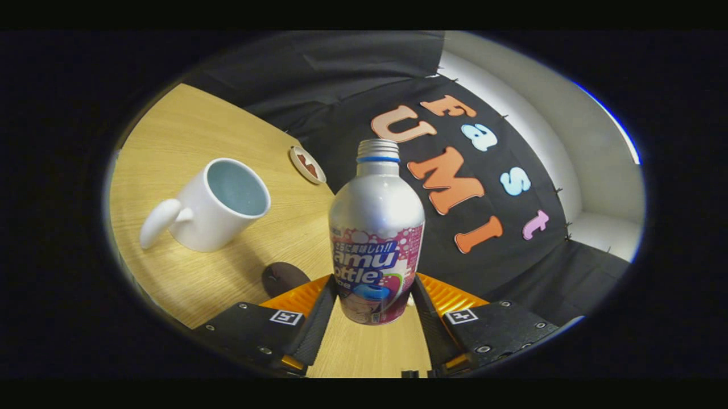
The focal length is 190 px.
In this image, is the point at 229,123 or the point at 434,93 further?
the point at 434,93

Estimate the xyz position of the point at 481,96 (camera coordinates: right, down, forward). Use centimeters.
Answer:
(75.9, -89.6, 84.5)

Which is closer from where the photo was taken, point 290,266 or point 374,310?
point 374,310

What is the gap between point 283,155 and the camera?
20.95 inches

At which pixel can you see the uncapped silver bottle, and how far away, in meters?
[376,238], 0.103 meters

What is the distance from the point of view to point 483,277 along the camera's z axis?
813mm

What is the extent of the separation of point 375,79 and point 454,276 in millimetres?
1230

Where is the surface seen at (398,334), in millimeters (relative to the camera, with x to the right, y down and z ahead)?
(86, 420, 433)

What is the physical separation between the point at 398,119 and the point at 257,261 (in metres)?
0.946

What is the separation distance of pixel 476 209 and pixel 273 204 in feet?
2.834

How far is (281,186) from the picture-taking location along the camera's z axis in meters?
0.417

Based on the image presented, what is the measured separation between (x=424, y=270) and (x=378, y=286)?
2.743ft

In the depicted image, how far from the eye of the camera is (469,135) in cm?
81.3

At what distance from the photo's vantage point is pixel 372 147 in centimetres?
10.7

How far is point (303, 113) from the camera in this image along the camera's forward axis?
28.13 inches

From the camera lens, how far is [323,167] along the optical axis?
2.966ft

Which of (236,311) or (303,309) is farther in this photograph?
(303,309)

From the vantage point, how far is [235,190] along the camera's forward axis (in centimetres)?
16.3
